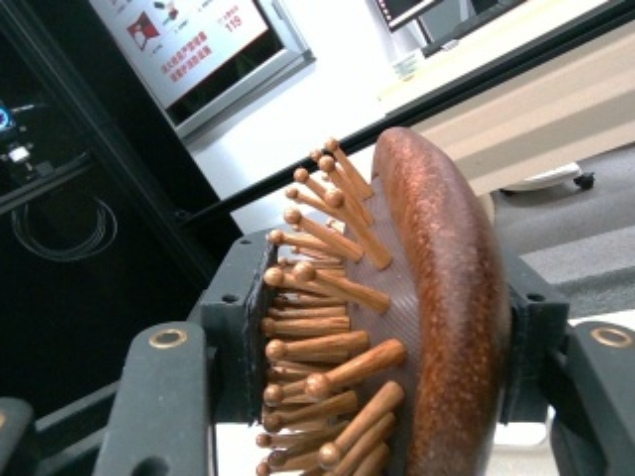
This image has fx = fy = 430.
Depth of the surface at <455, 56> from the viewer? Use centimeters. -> 109.6
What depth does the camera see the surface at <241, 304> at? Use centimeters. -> 8.1
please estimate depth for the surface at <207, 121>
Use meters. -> 1.484
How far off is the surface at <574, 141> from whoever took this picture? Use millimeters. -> 1139
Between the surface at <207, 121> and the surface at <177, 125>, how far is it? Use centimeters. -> 13.1
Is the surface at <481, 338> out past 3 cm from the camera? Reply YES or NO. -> YES
